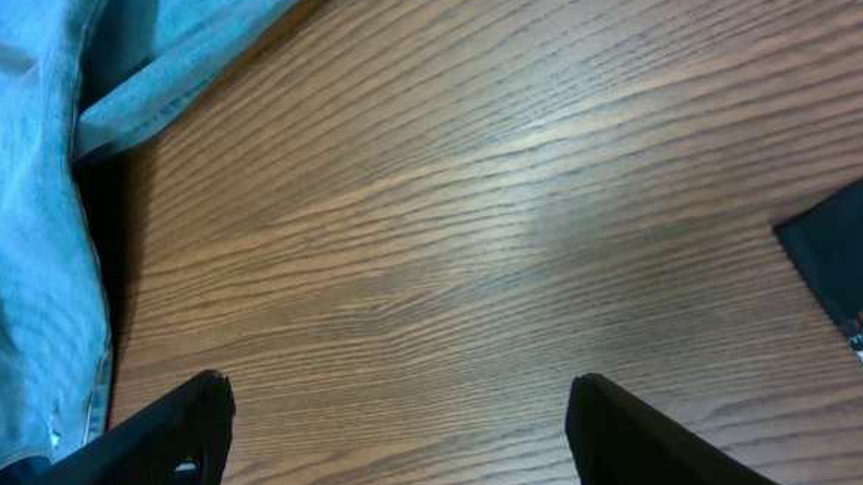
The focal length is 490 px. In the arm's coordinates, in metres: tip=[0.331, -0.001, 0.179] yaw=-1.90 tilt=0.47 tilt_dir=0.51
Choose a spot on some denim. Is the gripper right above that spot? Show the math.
Denim: pixel (79, 42)
Spot straight below the gripper: (519, 246)
Gap right in the image ≈ -0.265 m
Gap up in the image ≈ 0.118 m
Image right, in the arm's axes = (cos(yaw), sin(yaw)) = (cos(-1.90), sin(-1.90)) = (-0.323, -0.946)
Image up, in the arm's axes = (-sin(yaw), cos(yaw)) = (0.946, -0.323)
Move = gap right · image right + gap up · image up = -0.265 · (-0.323, -0.946) + 0.118 · (0.946, -0.323) = (0.197, 0.213) m
New position = tip + move = (0.331, -0.001) + (0.197, 0.213) = (0.528, 0.212) m
Length of the move = √(0.197² + 0.213²) = 0.290 m
Lined up (within 0.02 m)? 0.290 ≥ 0.02, so no
